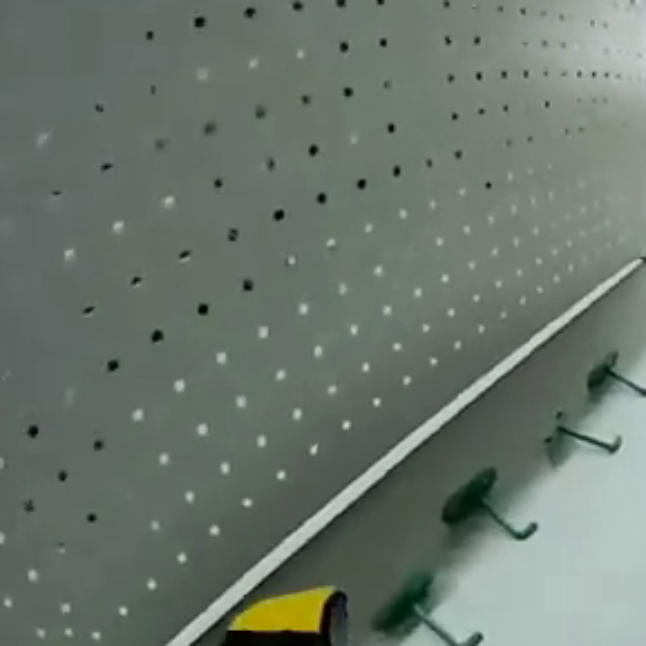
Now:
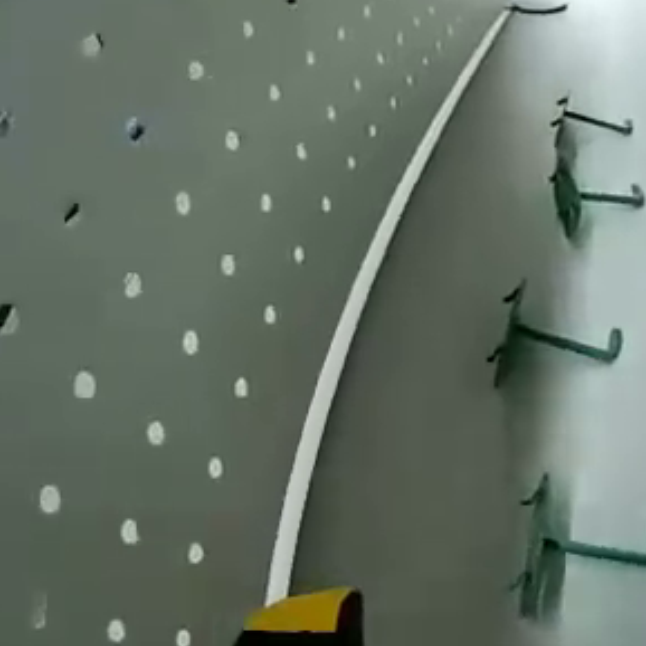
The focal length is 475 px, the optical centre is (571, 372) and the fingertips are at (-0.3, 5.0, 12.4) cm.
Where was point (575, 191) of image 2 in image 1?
[564, 428]
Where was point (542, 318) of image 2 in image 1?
[497, 501]
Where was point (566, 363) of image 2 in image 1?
[494, 529]
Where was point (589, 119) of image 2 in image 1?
[620, 378]
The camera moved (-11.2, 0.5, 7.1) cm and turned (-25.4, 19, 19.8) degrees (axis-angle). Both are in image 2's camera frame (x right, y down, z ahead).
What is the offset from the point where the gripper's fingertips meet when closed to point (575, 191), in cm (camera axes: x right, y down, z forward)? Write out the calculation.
In image 1: (564, 428)
Lens distortion: small
Corrected for the turn = (564, 428) rotated by (25.4, -19, -19.8) degrees = (379, 240)
Parallax in x = 379 - 575 = -196 px
Pixels from centre = 379 - 571 = -192 px
Depth = (focal length * move right - pixels from centre * move ahead) / parallax = (475 * (-11.2) - (-192) * 7.1) / (-196) = (-5320 - (-1363.2)) / (-196) = -3956.8 / (-196) = 20.2 cm
Right of the camera ≈ 0.2 cm
Down from the camera ≈ -8.1 cm
From the fingertips = (right, down, depth) - fingertips = (0.2, -8.1, 20.2) - (-0.3, 5.0, 12.4) = (0.5, -13.1, 7.8) cm
Between the fingers? no
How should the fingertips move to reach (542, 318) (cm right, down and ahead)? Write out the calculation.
In image 1: (497, 501)
Lens distortion: small
Corrected for the turn = (497, 501) rotated by (25.4, -19, -19.8) degrees = (343, 339)
Parallax in x = 343 - 542 = -199 px
Pixels from centre = 343 - 571 = -228 px
Depth = (focal length * move right - pixels from centre * move ahead) / parallax = (475 * (-11.2) - (-228) * 7.1) / (-199) = (-5320 - (-1618.8)) / (-199) = -3701.2 / (-199) = 18.6 cm
Right of the camera = (x - centre x) * depth / focal length = (542 - 571) * 18.6 / 475 = -1.1 cm
Down from the camera = (y - centre y) * depth / focal length = (318 - 372) * 18.6 / 475 = -2.1 cm
From the fingertips = (right, down, depth) - fingertips = (-1.1, -2.1, 18.6) - (-0.3, 5.0, 12.4) = (-0.8, -7.1, 6.2) cm
Between the fingers? no
